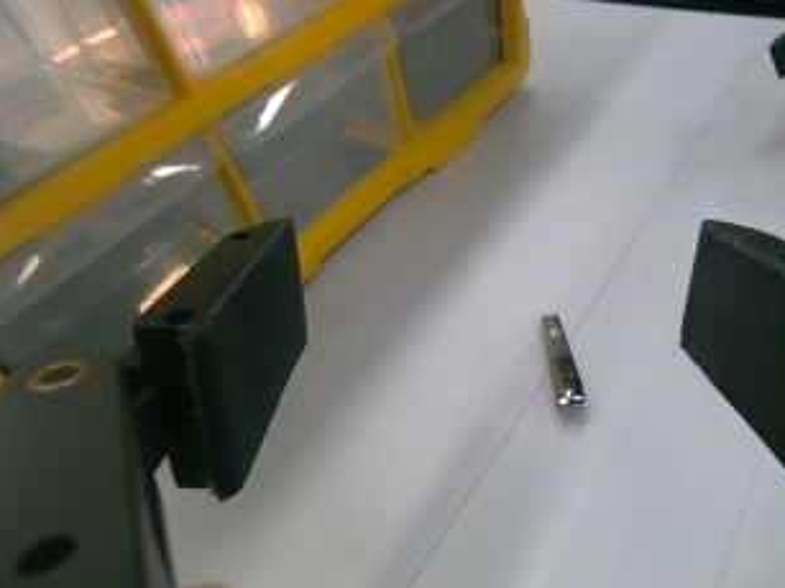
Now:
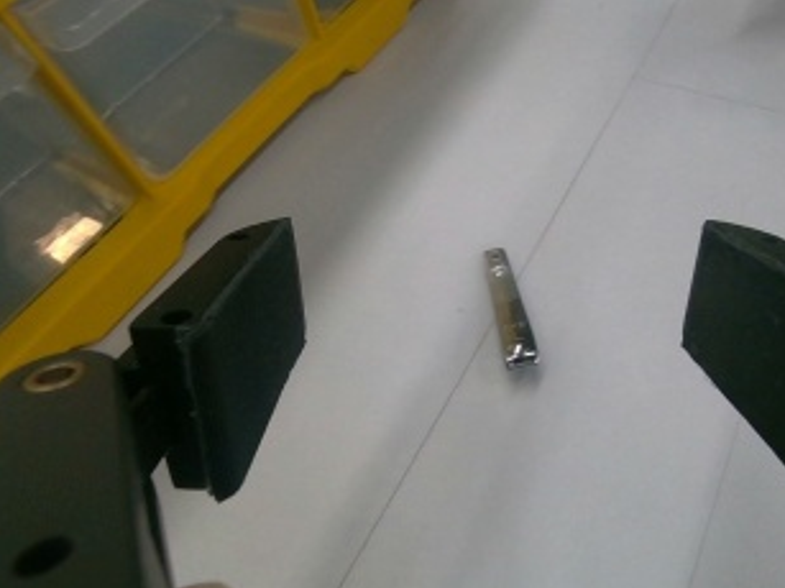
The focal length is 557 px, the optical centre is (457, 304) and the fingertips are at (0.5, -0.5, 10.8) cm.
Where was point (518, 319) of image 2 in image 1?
[569, 370]
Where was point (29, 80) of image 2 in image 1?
[215, 172]
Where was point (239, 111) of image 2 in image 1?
[344, 197]
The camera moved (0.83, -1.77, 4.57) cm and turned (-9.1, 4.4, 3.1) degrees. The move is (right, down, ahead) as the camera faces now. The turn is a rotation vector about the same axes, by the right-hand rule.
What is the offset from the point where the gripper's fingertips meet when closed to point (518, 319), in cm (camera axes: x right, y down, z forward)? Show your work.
Match in image 1: (569, 370)
Lens distortion: small
With the camera's turn undone = (569, 370) rotated by (9.1, -4.4, -3.1) degrees = (526, 276)
Shift in y = 276 - 319 = -43 px
Pixels from centre = 276 - 304 = -28 px
Depth = (focal length · move down - pixels from centre · move ahead) / shift = (557 · (-1.77) - (-28) · 4.57) / (-43) = (-985.89 - (-127.96)) / (-43) = -857.93 / (-43) = 20.0 cm
Right of the camera = (x - centre x) · depth / focal length = (518 - 457) · 20.0 / 557 = 2.2 cm
Down from the camera = (y - centre y) · depth / focal length = (319 - 304) · 20.0 / 557 = 0.5 cm
Offset = (right, down, depth) - fingertips = (2.2, 0.5, 20.0) - (0.5, -0.5, 10.8) = (1.7, 1.0, 9.2) cm
Between the fingers? no
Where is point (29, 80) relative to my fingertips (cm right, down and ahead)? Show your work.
Match in image 1: (215, 172)
Lens distortion: small
With the camera's turn undone = (215, 172) rotated by (9.1, -4.4, -3.1) degrees = (138, 83)
Shift in x = 138 - 29 = 109 px
Pixels from centre = 138 - 457 = -319 px
Depth = (focal length · move right - pixels from centre · move ahead) / shift = (557 · 0.83 - (-319) · 4.57) / 109 = (462.31 - (-1457.83)) / 109 = 1920.14 / 109 = 17.6 cm
Right of the camera ≈ -13.7 cm
Down from the camera ≈ -7.2 cm
Offset = (right, down, depth) - fingertips = (-13.7, -7.2, 17.6) - (0.5, -0.5, 10.8) = (-14.2, -6.7, 6.8) cm
Between the fingers? no
